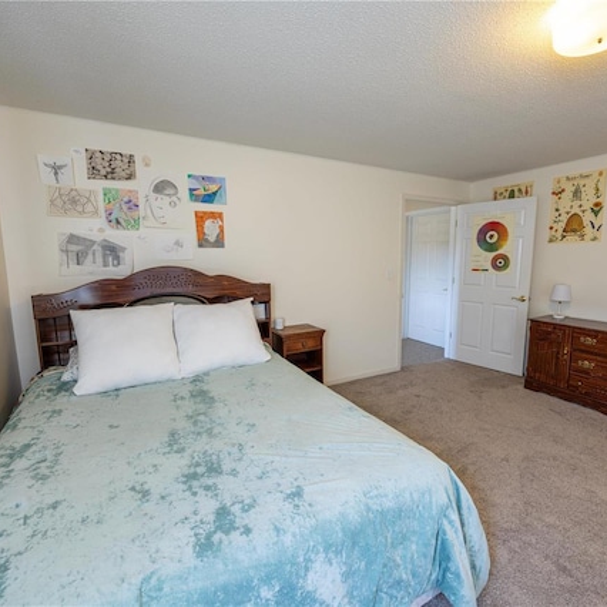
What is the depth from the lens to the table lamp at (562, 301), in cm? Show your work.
Opposite edges: (564, 283), (555, 319)
Actual span across the line of sight ≈ 34.7 cm
Span in pixels = sqrt((564 - 555)^2 + (319 - 283)^2) = 37 px
Focal length ≈ 340 px
Depth = focal length * actual span / span in pixels = 340 * 34.7 / 37 = 318.9 cm
